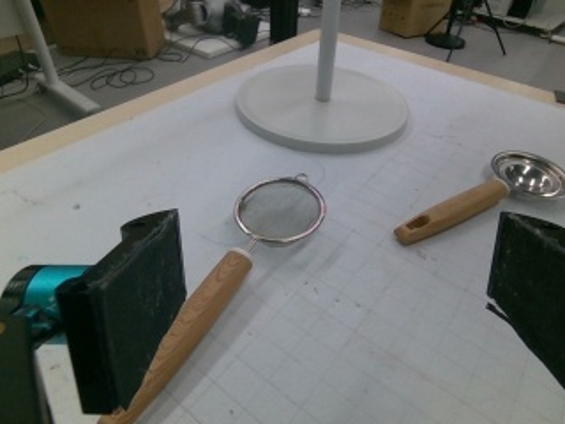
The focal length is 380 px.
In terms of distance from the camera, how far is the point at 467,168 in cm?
38.2

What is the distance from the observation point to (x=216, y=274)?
0.794 feet

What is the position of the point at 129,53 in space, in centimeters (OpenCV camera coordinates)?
(-83.1, -86.3, 210.3)

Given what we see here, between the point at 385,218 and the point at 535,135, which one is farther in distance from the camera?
the point at 535,135

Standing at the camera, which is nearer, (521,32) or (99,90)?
(99,90)

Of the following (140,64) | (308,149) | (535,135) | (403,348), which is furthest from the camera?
(140,64)

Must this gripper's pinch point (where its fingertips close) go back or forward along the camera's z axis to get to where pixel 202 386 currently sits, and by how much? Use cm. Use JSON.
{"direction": "forward", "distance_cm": 10.3}

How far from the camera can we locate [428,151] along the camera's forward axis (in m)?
0.404

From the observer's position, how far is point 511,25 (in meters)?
3.005

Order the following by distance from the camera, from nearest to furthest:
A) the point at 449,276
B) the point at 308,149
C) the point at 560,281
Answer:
the point at 560,281 → the point at 449,276 → the point at 308,149

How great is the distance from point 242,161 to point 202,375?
0.697 feet

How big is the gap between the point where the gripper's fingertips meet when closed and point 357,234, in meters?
0.202

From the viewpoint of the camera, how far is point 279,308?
25.4 centimetres

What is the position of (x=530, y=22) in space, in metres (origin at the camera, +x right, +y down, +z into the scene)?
(1.986, -1.521, 2.952)

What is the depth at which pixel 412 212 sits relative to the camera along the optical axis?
329 mm

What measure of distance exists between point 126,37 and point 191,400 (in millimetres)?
2251

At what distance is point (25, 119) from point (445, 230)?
1795 mm

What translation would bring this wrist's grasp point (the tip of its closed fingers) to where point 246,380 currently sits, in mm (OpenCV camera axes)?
(-35, 90, 106)

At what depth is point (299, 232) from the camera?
0.307 metres

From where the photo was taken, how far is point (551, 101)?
544mm

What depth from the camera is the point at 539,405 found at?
0.210 meters

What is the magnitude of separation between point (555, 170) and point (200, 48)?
2155 millimetres

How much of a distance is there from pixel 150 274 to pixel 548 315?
0.262 feet

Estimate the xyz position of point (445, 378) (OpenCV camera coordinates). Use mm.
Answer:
(96, 98, 221)

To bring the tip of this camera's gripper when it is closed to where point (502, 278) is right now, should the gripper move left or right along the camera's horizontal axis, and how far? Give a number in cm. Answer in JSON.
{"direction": "right", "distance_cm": 3.8}

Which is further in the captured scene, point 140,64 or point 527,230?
point 140,64

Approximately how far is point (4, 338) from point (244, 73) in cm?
52.6
